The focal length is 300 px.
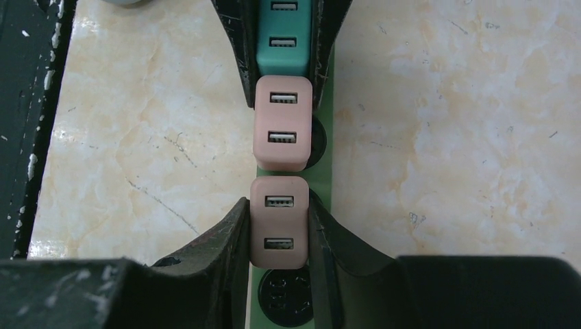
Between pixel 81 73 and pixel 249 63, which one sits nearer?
pixel 249 63

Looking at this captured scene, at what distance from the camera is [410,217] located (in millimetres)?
207

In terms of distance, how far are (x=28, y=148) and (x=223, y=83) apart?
14.6cm

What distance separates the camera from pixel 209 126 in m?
0.21

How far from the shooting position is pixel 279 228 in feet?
0.41

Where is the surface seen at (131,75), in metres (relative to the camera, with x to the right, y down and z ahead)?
(-0.117, -0.067, 0.216)

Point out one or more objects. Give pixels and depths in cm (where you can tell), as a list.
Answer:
- pink plug (279, 222): 12.6 cm
- strip (323, 103)

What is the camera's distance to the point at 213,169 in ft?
0.69

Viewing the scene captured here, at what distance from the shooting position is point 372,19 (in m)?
0.22

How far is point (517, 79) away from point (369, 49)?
111mm

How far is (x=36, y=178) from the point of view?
209 millimetres

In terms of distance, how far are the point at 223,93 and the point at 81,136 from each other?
0.351 feet

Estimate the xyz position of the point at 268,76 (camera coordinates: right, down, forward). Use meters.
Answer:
(-0.010, -0.041, 0.134)

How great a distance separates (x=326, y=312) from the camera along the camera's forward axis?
0.09 m

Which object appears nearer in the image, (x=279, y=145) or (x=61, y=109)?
(x=279, y=145)

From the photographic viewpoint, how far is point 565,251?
0.672 ft

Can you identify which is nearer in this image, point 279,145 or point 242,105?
point 279,145

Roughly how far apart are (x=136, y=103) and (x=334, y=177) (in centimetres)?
15.3
